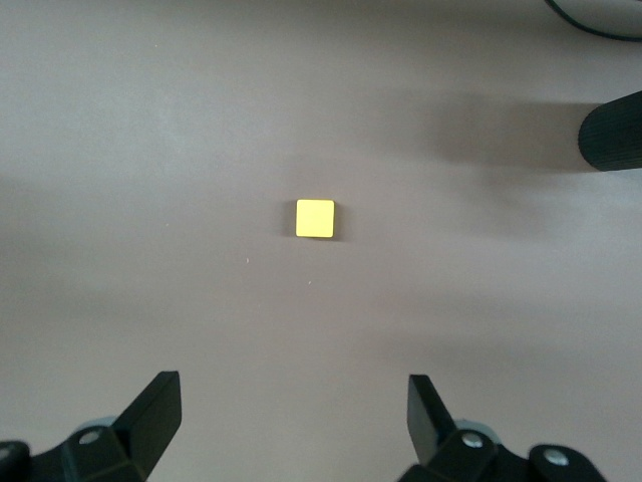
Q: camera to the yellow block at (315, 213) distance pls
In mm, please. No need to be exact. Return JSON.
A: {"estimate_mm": 520}
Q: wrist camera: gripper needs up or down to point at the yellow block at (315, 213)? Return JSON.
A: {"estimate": "up"}
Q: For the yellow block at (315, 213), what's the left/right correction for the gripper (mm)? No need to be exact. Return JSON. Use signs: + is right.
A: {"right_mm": 3}
